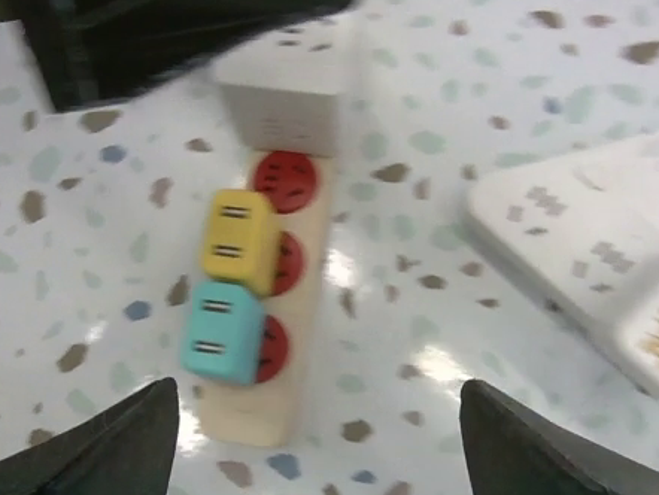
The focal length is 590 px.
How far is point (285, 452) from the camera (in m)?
0.313
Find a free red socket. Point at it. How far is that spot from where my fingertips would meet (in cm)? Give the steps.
Where the fingertips would meet: at (317, 394), depth ≈ 14.9 cm
Free red socket: at (287, 176), depth ≈ 30.8 cm
Ahead = object depth − fingertip depth = 30.8 − 14.9 = 15.9 cm
Right of the fingertips ≈ -1.8 cm
Down from the fingertips ≈ -9.5 cm
Straight-line distance = √(ahead² + right² + down²) = √(15.9² + (-1.8)² + (-9.5)²) = 18.6 cm
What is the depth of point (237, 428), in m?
0.289
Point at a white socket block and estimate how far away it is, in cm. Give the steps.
Position in the image: (284, 82)
Opposite edges: (214, 79), (351, 85)
Size in the image = √((351 − 214)² + (85 − 79)²) = 137 px
Physical size ≈ 6.0 cm
Distance from the camera = focal length × physical size / size in the image = 590 × 6.0 / 137 = 25.8 cm
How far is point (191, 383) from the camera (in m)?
0.324
